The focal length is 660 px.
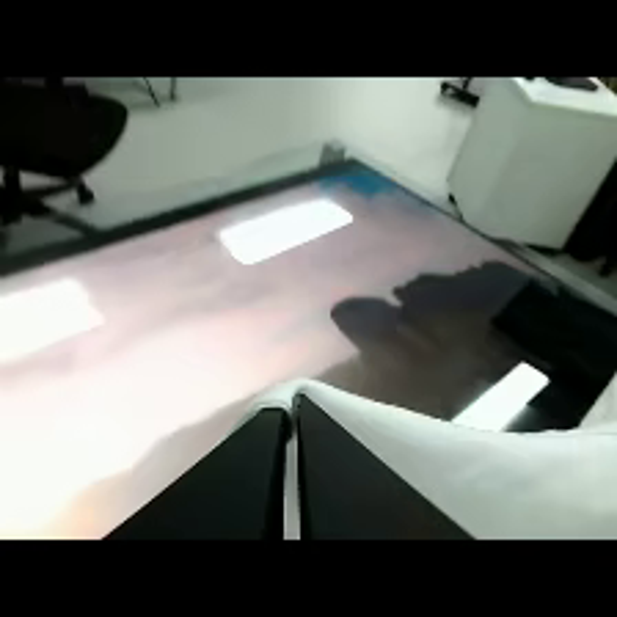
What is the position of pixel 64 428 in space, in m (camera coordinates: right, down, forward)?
(-0.259, 0.127, 0.768)

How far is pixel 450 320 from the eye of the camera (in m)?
1.072

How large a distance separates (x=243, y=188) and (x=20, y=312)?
0.531 meters

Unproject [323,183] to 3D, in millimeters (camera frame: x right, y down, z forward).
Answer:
(73, -278, 1352)

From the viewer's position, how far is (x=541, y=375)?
100.7 centimetres

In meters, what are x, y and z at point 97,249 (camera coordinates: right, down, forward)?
(-0.298, -0.109, 1.039)

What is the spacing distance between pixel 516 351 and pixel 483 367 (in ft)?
0.278

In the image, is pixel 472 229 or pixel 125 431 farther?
pixel 472 229

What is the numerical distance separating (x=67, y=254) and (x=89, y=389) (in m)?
0.284

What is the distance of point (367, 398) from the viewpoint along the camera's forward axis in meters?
0.896

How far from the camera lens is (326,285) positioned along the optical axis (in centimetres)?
108.8

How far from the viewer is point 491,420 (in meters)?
0.913

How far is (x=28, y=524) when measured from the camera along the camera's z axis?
26.17 inches

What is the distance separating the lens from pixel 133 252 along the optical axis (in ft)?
3.455

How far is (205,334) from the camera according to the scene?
36.87 inches

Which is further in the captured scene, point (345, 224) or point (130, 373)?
point (345, 224)

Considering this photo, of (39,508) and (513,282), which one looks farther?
(513,282)

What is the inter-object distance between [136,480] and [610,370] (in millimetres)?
725

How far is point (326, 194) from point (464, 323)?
41.4 centimetres

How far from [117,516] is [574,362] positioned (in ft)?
2.343

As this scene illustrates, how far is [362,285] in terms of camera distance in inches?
43.54
